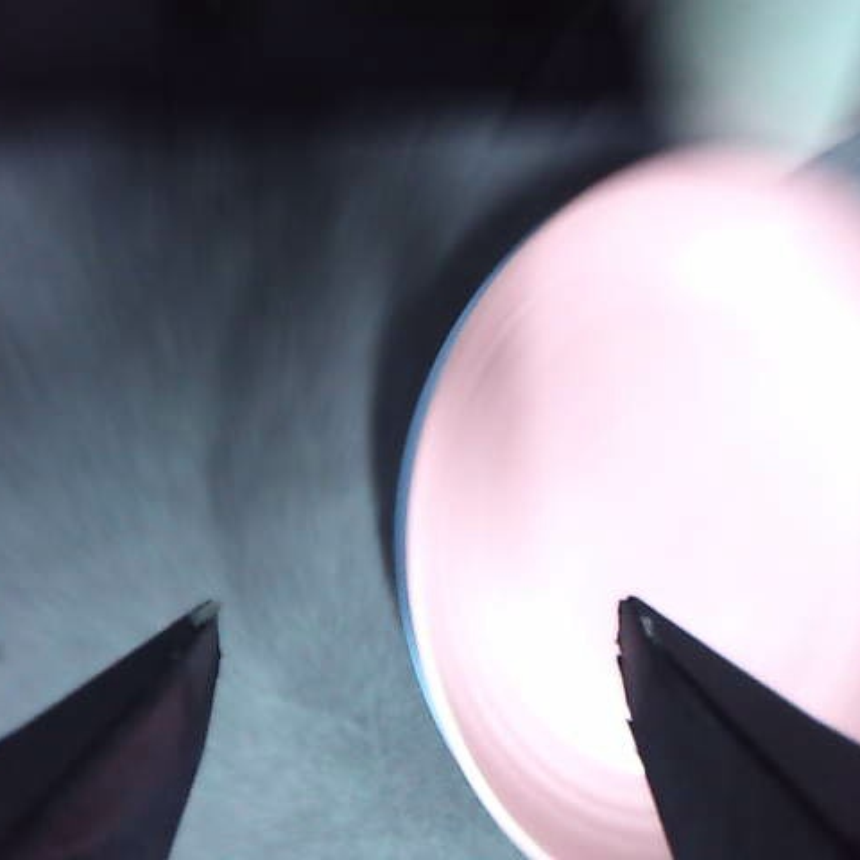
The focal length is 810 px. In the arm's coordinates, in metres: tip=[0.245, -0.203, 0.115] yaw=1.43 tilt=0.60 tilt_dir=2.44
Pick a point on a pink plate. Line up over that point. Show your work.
Pink plate: pixel (699, 404)
Where the gripper would land: (302, 592)
Offset right in the picture ≈ 0.122 m
Offset up in the picture ≈ 0.055 m
Picture right, in the arm's axes = (cos(yaw), sin(yaw)) = (cos(1.43), sin(1.43)) = (0.140, 0.990)
Picture up, in the arm's axes = (-sin(yaw), cos(yaw)) = (-0.990, 0.140)
Move = offset right * picture right + offset up * picture up = 0.122 * (0.140, 0.990) + 0.055 * (-0.990, 0.140) = (-0.037, 0.128) m
New position = tip + move = (0.245, -0.203) + (-0.037, 0.128) = (0.208, -0.075) m
Distance to move = sqrt((-0.037)^2 + 0.128^2) = 0.133 m
Lined up before the move (within 0.02 m)? 0.133 >= 0.02, so no
